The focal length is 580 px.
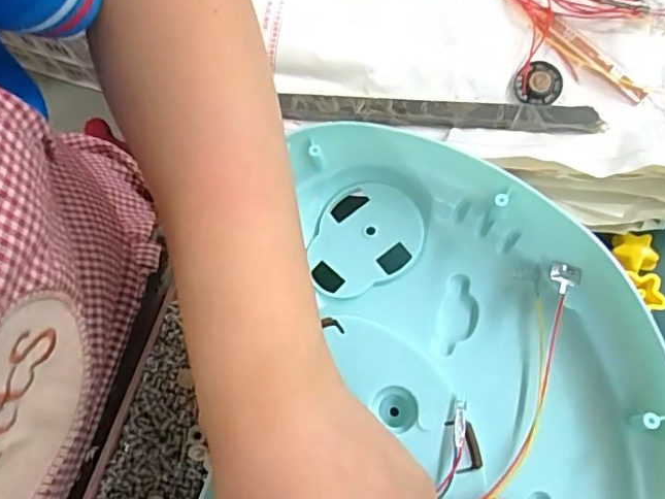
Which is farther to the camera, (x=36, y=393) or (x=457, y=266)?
(x=457, y=266)

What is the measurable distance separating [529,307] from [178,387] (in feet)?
0.62

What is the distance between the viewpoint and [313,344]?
0.700 feet

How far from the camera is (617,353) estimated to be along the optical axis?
0.26m

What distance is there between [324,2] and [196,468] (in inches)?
11.38

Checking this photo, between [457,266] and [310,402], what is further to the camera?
[457,266]

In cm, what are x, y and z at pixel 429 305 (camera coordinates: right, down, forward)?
(4.8, 2.8, 28.9)

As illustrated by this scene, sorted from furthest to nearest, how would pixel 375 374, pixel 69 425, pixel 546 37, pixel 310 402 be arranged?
pixel 546 37, pixel 375 374, pixel 69 425, pixel 310 402

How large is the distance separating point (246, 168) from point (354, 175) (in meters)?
0.10

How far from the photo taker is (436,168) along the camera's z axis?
0.930 ft

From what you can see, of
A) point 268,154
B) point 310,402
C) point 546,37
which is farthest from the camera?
point 546,37

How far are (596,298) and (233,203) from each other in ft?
0.56

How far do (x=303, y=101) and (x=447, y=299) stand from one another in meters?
0.16

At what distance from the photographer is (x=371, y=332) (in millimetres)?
282

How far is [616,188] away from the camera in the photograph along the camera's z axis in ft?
1.02

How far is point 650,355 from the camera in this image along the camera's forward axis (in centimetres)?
24.8

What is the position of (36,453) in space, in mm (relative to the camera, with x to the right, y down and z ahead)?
(-118, 81, 236)

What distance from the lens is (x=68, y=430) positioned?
0.25m

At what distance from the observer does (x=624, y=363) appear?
254mm

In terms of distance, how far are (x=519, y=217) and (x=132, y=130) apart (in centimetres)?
17.9

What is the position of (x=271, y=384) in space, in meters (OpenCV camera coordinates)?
(-0.021, 0.046, 0.199)

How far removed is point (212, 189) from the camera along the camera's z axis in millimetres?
210
